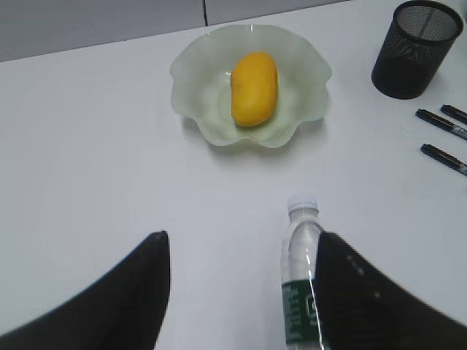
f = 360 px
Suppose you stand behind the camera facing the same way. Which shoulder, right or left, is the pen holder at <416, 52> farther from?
left
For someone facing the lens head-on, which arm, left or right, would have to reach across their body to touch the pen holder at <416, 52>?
right
